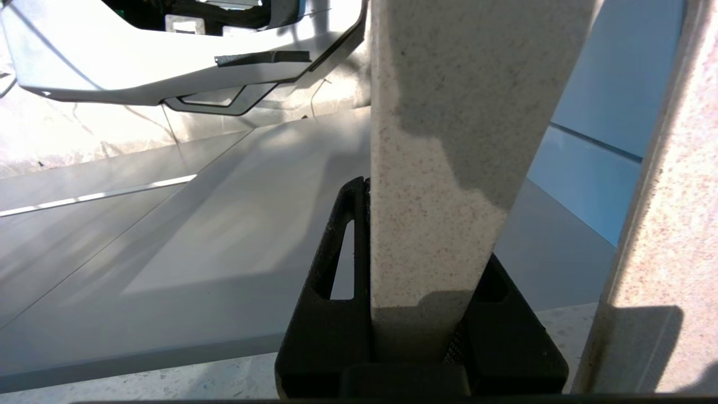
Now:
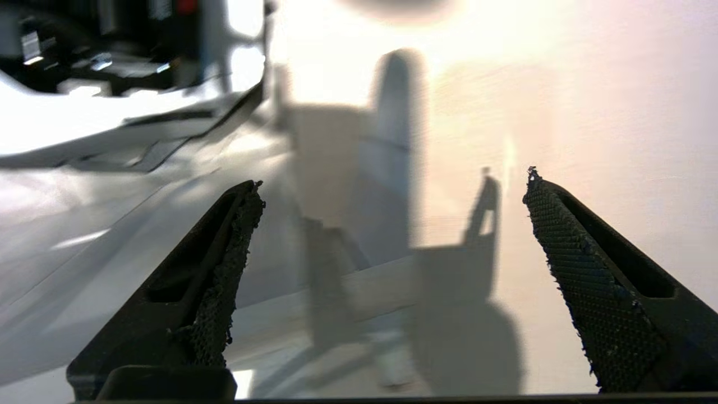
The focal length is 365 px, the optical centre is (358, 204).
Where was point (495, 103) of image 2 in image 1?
out of view
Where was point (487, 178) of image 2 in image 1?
out of view
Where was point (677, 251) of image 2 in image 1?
out of view
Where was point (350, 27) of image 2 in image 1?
out of view
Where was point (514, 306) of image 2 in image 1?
out of view
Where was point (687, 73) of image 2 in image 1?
out of view
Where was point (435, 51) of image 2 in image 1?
out of view
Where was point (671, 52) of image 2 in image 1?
out of view
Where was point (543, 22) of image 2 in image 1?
out of view
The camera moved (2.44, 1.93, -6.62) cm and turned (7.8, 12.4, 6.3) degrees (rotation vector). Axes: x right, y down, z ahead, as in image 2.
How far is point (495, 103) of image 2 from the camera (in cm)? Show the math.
Match in image 1: out of view, so can't triangulate
Depth by eye ≈ 14.8 cm
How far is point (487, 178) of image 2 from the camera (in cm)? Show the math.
Match in image 1: out of view, so can't triangulate
Depth by eye ≈ 15.6 cm
